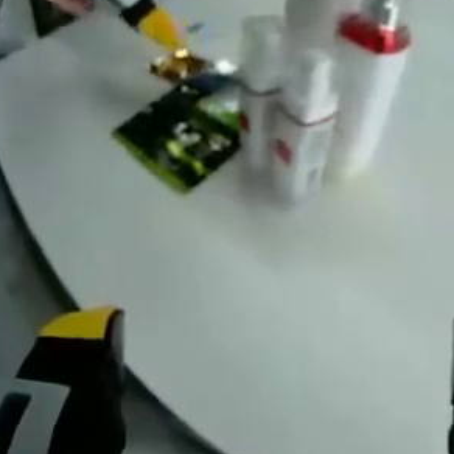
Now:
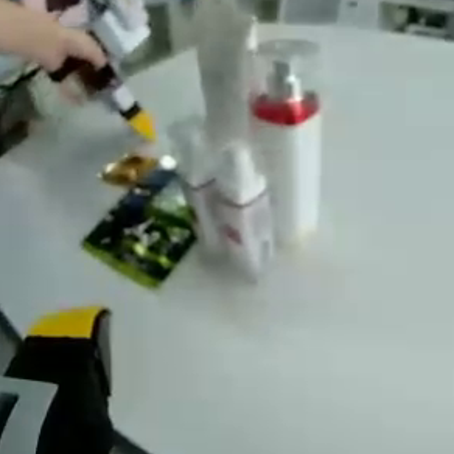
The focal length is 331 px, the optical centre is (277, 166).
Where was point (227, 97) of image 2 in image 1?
[317, 6]
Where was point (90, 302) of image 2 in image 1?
[110, 196]
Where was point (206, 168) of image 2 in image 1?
[275, 75]
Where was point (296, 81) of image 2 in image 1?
[393, 9]
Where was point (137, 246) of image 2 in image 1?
[172, 144]
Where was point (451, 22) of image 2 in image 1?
out of view
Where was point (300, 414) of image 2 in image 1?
[306, 366]
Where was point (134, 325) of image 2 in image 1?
[156, 230]
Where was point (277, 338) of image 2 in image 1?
[302, 277]
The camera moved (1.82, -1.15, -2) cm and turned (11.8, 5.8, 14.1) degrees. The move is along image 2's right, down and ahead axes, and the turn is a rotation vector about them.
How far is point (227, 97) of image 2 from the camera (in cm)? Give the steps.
Same point in image 1: (317, 6)
Lens distortion: too large to triangulate
Depth by eye: about 22.9 cm
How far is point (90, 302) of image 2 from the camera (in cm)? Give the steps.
Same point in image 1: (110, 196)
Lens distortion: too large to triangulate
Depth by eye: about 22.9 cm
